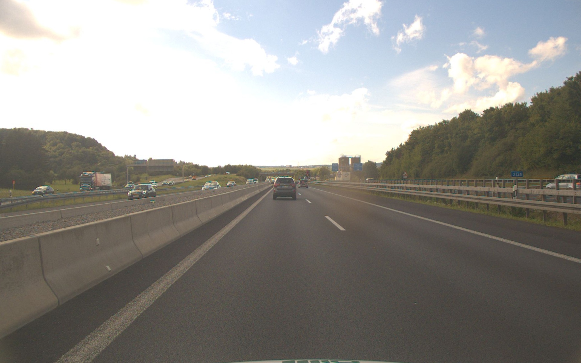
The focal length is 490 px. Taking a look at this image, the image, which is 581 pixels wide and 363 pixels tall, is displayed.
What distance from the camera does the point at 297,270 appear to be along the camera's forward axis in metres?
8.33

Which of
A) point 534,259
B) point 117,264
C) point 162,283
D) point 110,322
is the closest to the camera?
point 110,322

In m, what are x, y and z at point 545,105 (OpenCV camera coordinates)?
(34.75, -9.70, 67.83)

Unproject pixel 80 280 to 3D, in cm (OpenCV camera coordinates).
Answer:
(-285, 130, 650)

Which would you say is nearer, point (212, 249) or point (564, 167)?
point (212, 249)

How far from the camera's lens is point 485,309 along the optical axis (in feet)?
19.8

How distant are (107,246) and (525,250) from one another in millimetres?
8595

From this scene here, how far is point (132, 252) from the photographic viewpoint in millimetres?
8955

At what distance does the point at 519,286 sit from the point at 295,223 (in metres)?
10.6

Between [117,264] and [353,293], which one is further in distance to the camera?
[117,264]

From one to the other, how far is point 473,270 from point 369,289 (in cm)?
250

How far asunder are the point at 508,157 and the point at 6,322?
237 ft

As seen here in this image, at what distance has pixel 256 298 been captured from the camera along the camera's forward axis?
636 centimetres

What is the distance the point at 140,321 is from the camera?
17.8 ft

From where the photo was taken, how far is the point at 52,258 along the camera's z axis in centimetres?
600

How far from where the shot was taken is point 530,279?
7623 mm

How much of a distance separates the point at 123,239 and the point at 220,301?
11.0 feet

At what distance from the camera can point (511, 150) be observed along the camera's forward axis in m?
70.3

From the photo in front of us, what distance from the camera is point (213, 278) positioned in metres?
7.64

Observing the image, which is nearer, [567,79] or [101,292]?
[101,292]

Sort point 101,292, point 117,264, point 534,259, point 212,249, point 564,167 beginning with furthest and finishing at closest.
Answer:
point 564,167 > point 212,249 > point 534,259 > point 117,264 > point 101,292

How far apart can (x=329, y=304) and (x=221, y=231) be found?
8937 mm

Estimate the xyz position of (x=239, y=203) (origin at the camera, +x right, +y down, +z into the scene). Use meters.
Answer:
(-3.41, 1.44, 29.84)
